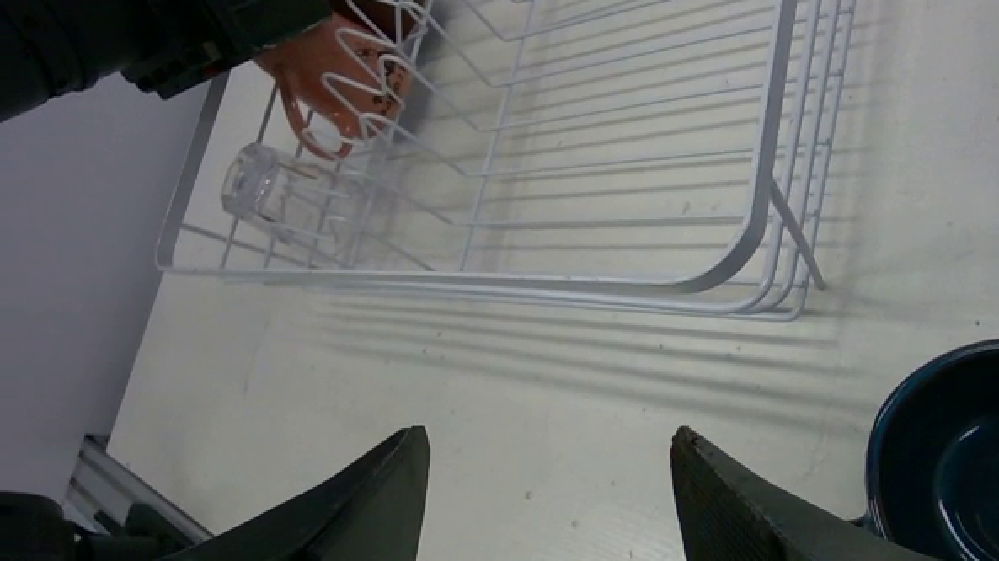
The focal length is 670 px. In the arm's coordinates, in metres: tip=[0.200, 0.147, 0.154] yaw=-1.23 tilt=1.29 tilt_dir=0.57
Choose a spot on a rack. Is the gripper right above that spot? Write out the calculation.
Rack: at (676, 142)
Where the gripper would land: (786, 475)
Gap right in the picture ≈ -0.034 m
Gap up in the picture ≈ 0.166 m
Picture right, in the arm's axes = (cos(yaw), sin(yaw)) = (cos(-1.23), sin(-1.23)) = (0.334, -0.942)
Picture up, in the arm's axes = (-sin(yaw), cos(yaw)) = (0.942, 0.334)
Move = gap right · picture right + gap up · picture up = -0.034 · (0.334, -0.942) + 0.166 · (0.942, 0.334) = (0.145, 0.087) m
Target = tip + move = (0.200, 0.147) + (0.145, 0.087) = (0.345, 0.234) m
Length of the move = √(0.145² + 0.087²) = 0.169 m
Lined up (within 0.02 m)? 0.169 ≥ 0.02, so no
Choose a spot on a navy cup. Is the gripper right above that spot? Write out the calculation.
Navy cup: at (986, 460)
Where the gripper would land: (786, 475)
Gap right in the picture ≈ 0.068 m
Gap up in the picture ≈ -0.001 m
Picture right, in the arm's axes = (cos(yaw), sin(yaw)) = (cos(-1.23), sin(-1.23)) = (0.334, -0.942)
Picture up, in the arm's axes = (-sin(yaw), cos(yaw)) = (0.942, 0.334)
Move = gap right · picture right + gap up · picture up = 0.068 · (0.334, -0.942) + (-0.001) · (0.942, 0.334) = (0.022, -0.064) m
Target = tip + move = (0.200, 0.147) + (0.022, -0.064) = (0.222, 0.083) m
Length of the move = √(0.022² + (-0.064)²) = 0.068 m
Lined up (within 0.02 m)? 0.068 ≥ 0.02, so no
